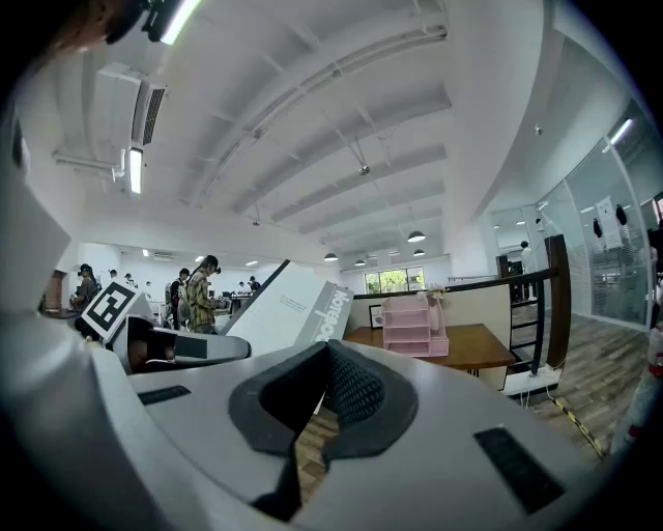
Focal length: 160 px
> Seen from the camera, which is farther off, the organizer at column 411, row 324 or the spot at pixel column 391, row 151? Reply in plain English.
Of the organizer at column 411, row 324 and the spot at pixel column 391, row 151, the camera is farther from the spot at pixel column 391, row 151.
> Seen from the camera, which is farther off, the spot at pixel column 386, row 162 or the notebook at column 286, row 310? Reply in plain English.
Of the spot at pixel column 386, row 162 and the notebook at column 286, row 310, the camera is farther from the spot at pixel column 386, row 162.
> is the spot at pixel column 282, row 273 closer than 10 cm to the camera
no
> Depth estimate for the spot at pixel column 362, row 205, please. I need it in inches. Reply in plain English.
Seen from the camera, the spot at pixel column 362, row 205 lies at a depth of 192.4 in.
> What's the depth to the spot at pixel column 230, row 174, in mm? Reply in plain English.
The spot at pixel column 230, row 174 sits 2713 mm from the camera.
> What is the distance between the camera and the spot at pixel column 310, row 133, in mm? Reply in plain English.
The spot at pixel column 310, row 133 lies at roughly 2221 mm from the camera.
